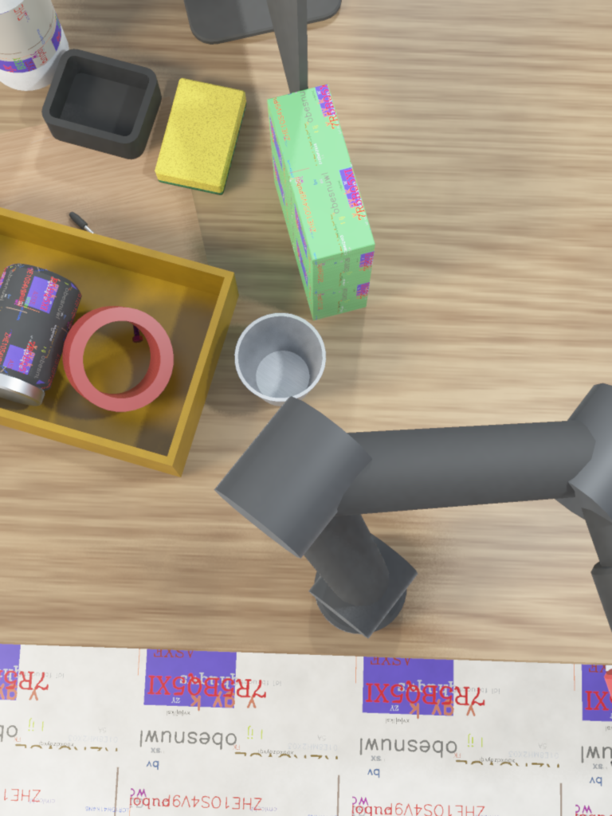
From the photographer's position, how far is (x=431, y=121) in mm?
1269

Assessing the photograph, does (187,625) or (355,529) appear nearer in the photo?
(355,529)

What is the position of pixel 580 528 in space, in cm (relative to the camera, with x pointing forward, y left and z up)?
(117.9, -27.4, -12.1)

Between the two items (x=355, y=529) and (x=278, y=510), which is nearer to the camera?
(x=278, y=510)

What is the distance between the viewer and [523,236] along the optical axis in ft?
4.074

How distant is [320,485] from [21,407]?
0.588 metres

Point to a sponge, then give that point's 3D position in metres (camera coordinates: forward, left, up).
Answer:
(201, 136), at (1.238, 0.110, 0.285)

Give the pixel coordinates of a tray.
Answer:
(102, 103)

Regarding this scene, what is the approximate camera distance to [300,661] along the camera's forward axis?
179.9 cm

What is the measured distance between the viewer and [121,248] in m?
1.163

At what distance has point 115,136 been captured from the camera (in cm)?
122.4

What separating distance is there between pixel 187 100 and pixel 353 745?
1.005 metres

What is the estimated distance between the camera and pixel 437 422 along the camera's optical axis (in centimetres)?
120.2

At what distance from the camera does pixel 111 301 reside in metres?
1.227

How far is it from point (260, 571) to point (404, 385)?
240mm

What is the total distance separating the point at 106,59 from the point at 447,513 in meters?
0.592

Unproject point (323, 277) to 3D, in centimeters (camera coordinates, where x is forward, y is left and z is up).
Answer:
(109.2, -1.6, 12.1)

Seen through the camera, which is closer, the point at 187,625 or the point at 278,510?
the point at 278,510

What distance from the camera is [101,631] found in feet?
3.814
